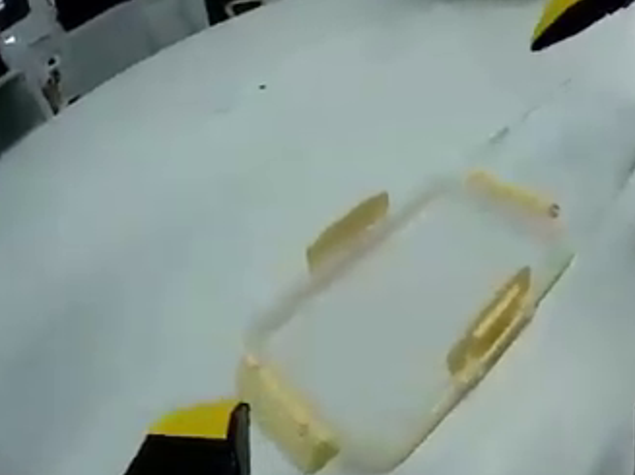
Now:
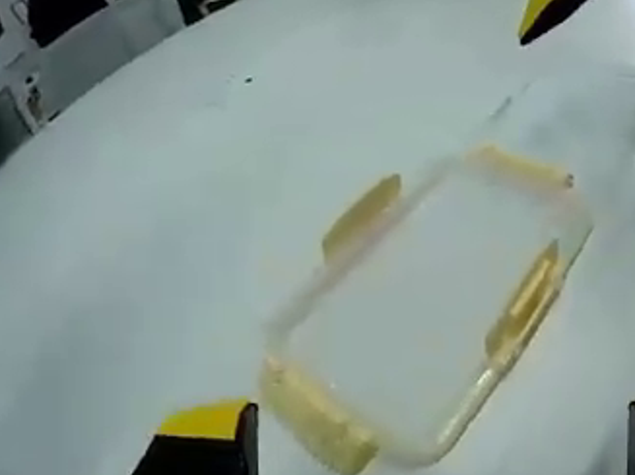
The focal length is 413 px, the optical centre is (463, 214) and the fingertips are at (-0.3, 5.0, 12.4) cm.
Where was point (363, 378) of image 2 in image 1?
[333, 383]
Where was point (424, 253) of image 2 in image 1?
[405, 270]
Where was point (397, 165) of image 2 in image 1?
[388, 184]
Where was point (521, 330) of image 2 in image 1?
[485, 352]
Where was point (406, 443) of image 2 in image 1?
[366, 448]
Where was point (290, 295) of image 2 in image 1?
[272, 299]
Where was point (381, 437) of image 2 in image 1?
[342, 439]
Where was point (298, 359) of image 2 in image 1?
[275, 360]
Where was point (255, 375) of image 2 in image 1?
[233, 372]
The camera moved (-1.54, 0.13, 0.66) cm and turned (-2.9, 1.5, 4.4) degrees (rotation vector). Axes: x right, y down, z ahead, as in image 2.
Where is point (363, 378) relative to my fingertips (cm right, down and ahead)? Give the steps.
In image 1: (333, 383)
Lens distortion: too large to triangulate
Estimated depth ≈ 17.7 cm
Right of the camera ≈ -4.6 cm
Down from the camera ≈ 7.6 cm
Offset = (right, down, depth) - fingertips = (-4.6, 7.6, 17.7) - (-0.3, 5.0, 12.4) = (-4.3, 2.6, 5.3) cm
Would closing now pinch that exact spot? no
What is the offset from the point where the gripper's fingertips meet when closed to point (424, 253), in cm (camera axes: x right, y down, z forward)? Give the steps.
In image 1: (405, 270)
Lens distortion: small
Corrected for the turn = (405, 270) rotated by (2.9, -1.5, -4.4) degrees = (398, 254)
Parallax in x = 398 - 424 = -26 px
Pixels from centre = 398 - 463 = -65 px
Depth = (focal length * move right - pixels from centre * move ahead) / parallax = (413 * (-1.54) - (-65) * 0.66) / (-26) = (-636.02 - (-42.9)) / (-26) = -593.12 / (-26) = 22.8 cm
Right of the camera = (x - centre x) * depth / focal length = (424 - 463) * 22.8 / 413 = -2.2 cm
Down from the camera = (y - centre y) * depth / focal length = (253 - 214) * 22.8 / 413 = 2.2 cm
Offset = (right, down, depth) - fingertips = (-2.2, 2.2, 22.8) - (-0.3, 5.0, 12.4) = (-1.9, -2.8, 10.4) cm
Would closing now pinch that exact spot? no
